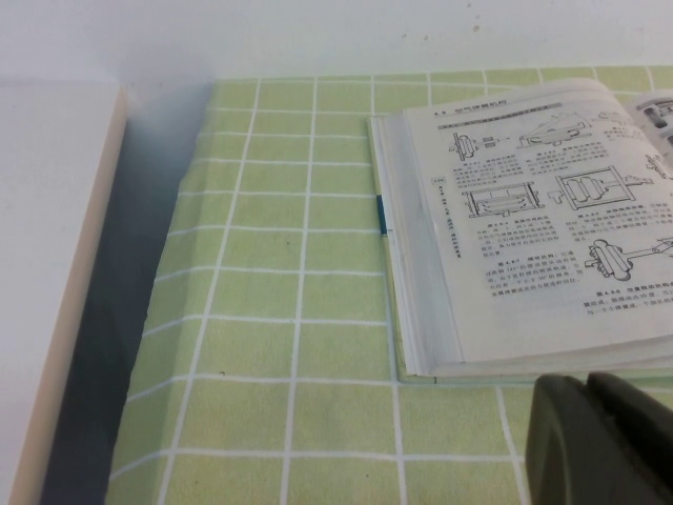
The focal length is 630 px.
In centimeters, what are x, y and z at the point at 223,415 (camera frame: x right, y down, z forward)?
(-5.2, 7.3, 30.3)

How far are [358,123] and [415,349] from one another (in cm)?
25.7

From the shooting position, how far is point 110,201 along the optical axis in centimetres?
67.2

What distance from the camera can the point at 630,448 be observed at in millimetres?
85

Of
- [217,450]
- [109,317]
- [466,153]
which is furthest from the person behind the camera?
[109,317]

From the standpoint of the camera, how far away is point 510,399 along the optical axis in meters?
0.310

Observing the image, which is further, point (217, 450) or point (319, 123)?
point (319, 123)

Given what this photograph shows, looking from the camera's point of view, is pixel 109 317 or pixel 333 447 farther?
pixel 109 317

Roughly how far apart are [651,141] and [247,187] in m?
0.305

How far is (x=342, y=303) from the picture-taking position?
36.2 cm

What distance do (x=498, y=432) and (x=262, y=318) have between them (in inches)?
5.43

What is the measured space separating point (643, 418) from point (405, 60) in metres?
0.546

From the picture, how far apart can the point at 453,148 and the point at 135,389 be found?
0.922ft

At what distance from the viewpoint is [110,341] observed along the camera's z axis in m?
0.740

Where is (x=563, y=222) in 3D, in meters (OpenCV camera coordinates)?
(0.136, -0.023, 0.377)

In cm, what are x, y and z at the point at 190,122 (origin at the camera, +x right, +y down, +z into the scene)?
(-13.7, -13.5, 61.7)

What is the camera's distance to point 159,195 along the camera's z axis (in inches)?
26.21

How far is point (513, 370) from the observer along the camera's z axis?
1.027 feet

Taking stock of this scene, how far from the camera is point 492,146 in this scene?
462 millimetres

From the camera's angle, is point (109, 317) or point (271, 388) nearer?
point (271, 388)

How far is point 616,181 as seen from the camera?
0.398 m

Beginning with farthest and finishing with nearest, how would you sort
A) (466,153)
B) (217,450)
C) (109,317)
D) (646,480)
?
(109,317)
(466,153)
(217,450)
(646,480)

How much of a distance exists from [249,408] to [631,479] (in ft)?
0.805
